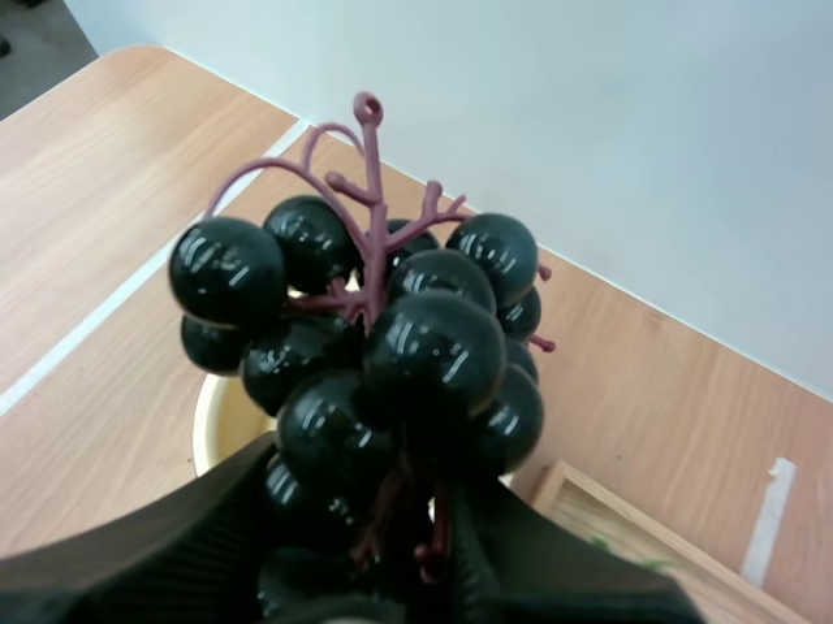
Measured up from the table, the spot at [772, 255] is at 0.094 m.
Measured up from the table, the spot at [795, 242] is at 0.109 m.
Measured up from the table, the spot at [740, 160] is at 0.140 m.
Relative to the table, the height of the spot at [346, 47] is 0.097 m.
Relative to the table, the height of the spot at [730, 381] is 0.000 m.
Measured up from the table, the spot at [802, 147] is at 0.160 m.
